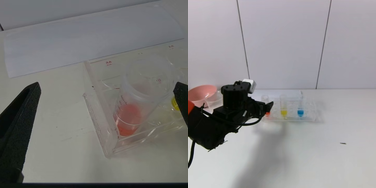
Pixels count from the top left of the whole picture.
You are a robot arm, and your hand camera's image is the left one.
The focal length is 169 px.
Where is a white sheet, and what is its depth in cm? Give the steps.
Location: (84, 44)
Endpoints: (4, 55), (172, 17)
Size in the image = √((172 − 4)² + (55 − 17)²) = 172 px
Actual size ≈ 30.8 cm
Distance = focal length × actual size / size in the image = 169 × 30.8 / 172 = 30.3 cm
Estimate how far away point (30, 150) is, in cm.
19.4
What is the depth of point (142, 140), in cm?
20.1
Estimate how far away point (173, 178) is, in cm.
18.2
